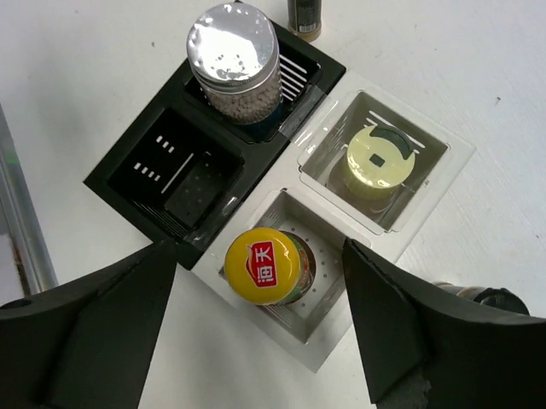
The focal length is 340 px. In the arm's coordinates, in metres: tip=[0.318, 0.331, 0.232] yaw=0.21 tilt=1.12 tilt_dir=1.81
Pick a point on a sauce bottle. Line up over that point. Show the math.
Sauce bottle: at (264, 266)
Going straight down, the gripper lands at: (259, 246)
Offset right in the image ≈ 0.003 m
Offset up in the image ≈ -0.009 m
Image right, in the arm's axes = (cos(yaw), sin(yaw)) = (cos(0.21), sin(0.21)) = (0.978, 0.208)
Image up, in the arm's axes = (-sin(yaw), cos(yaw)) = (-0.208, 0.978)
Move = offset right × image right + offset up × image up = 0.003 × (0.978, 0.208) + (-0.009) × (-0.208, 0.978) = (0.005, -0.008) m
Goal = tip + move = (0.318, 0.331) + (0.005, -0.008) = (0.323, 0.323) m
Length of the move = √(0.005² + (-0.008)²) = 0.009 m
Lined up already (within 0.02 m)? 0.009 < 0.02, so yes
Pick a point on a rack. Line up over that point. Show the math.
Rack: at (431, 192)
Going straight down, the gripper lands at: (259, 246)
Offset right in the image ≈ 0.109 m
Offset up in the image ≈ 0.046 m
Image right, in the arm's axes = (cos(yaw), sin(yaw)) = (cos(0.21), sin(0.21)) = (0.978, 0.208)
Image up, in the arm's axes = (-sin(yaw), cos(yaw)) = (-0.208, 0.978)
Move = offset right × image right + offset up × image up = 0.109 × (0.978, 0.208) + 0.046 × (-0.208, 0.978) = (0.097, 0.068) m
Goal = tip + move = (0.318, 0.331) + (0.097, 0.068) = (0.415, 0.399) m
Length of the move = √(0.097² + 0.068²) = 0.118 m
Lined up already (within 0.02 m)? 0.118 ≥ 0.02, so no
